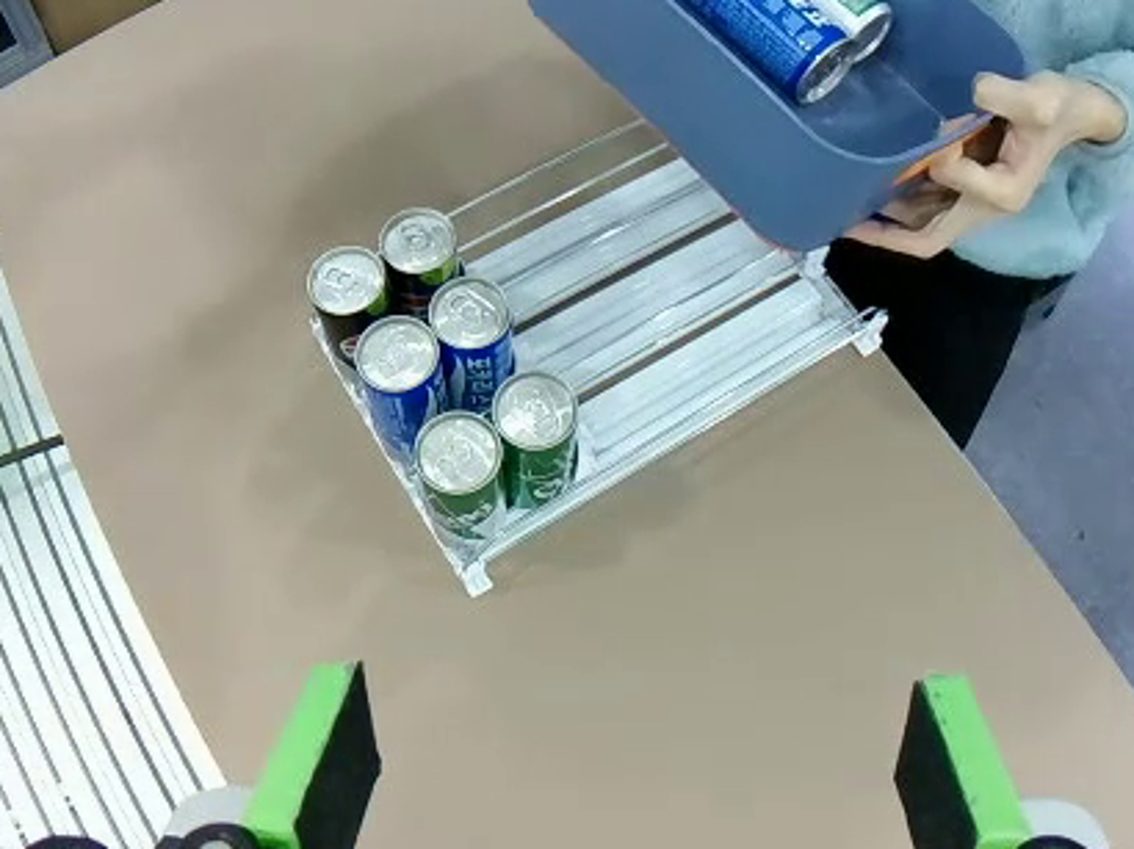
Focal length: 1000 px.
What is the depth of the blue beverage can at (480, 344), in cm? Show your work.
True size ≈ 4.3 cm
Endpoints: (443, 353), (510, 337)
Size in the image = sqrt((510 - 443)^2 + (353 - 337)^2) = 69 px
Distance from the camera = focal length * true size / size in the image = 1000 * 4.3 / 69 = 62.3 cm
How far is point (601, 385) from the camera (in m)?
0.75
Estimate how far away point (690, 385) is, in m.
0.76
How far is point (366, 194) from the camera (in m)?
0.81
